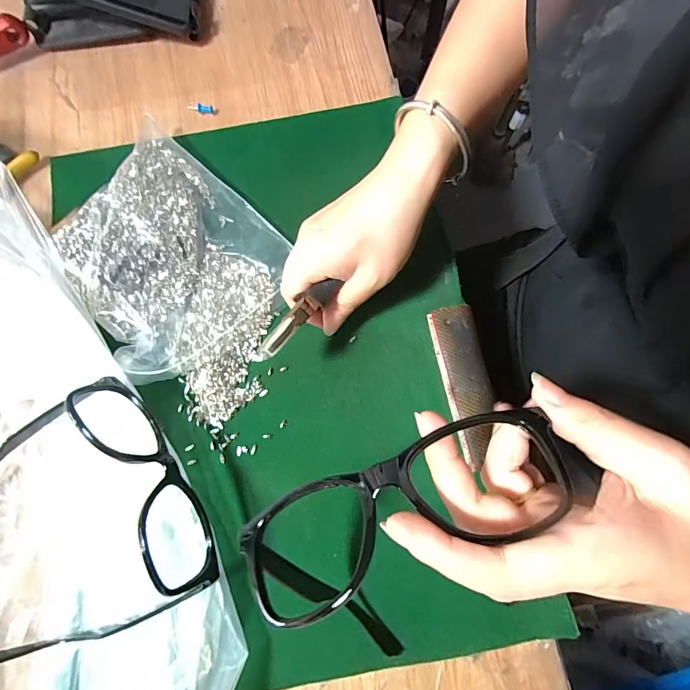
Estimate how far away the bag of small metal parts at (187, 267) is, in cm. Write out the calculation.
Opposite edges: (117, 168), (281, 308)
True size ≈ 16.5 cm
Size in pixels = √((281 − 117)² + (308 − 168)²) = 216 px
Focal length ≈ 390 px
Distance from the camera = focal length × true size / size in pixels = 390 × 16.5 / 216 = 29.8 cm
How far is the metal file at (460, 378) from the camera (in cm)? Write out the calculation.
Opposite edges: (435, 310), (478, 472)
True size ≈ 12.2 cm
Size in pixels = √((478 − 435)² + (472 − 310)²) = 168 px
Distance from the camera = focal length × true size / size in pixels = 390 × 12.2 / 168 = 28.3 cm
